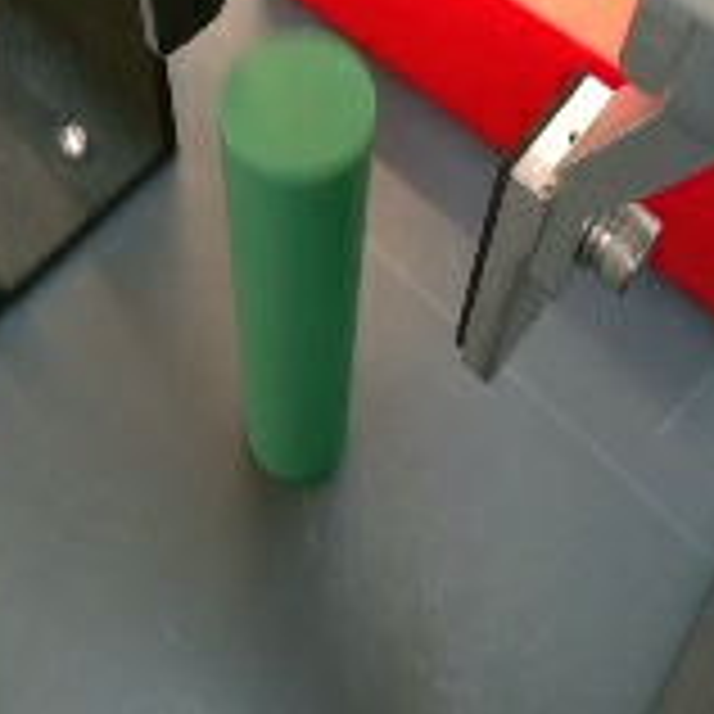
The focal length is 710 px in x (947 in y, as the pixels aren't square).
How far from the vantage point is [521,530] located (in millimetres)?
216

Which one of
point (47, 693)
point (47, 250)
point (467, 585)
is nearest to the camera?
point (47, 693)

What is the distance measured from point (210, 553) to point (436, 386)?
8.2 centimetres

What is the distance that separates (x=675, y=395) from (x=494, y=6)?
0.377ft

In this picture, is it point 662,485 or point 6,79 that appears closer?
point 662,485

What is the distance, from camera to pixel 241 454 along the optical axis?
0.219 metres

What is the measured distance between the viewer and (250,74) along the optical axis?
0.468ft

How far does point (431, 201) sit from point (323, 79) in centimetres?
12.7

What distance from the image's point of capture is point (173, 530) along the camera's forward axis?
20.7 cm

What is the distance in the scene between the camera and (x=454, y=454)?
22.4 cm

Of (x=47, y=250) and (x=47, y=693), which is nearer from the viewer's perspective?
(x=47, y=693)

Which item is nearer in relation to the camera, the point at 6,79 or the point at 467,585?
the point at 467,585

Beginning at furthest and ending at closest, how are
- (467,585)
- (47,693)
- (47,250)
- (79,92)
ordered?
(79,92) > (47,250) > (467,585) > (47,693)

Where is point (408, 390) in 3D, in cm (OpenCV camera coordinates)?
(1.6, 0.8, 23.2)

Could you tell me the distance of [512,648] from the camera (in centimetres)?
20.2

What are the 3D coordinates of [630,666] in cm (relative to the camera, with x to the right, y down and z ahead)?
(7.3, 6.2, 20.3)

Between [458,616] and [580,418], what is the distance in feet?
0.214

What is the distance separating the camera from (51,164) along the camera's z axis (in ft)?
0.828

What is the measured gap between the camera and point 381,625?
201 mm

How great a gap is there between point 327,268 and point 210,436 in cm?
8.5

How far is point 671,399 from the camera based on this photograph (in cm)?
23.8

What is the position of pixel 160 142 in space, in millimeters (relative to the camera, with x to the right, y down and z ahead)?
(-75, -61, 259)
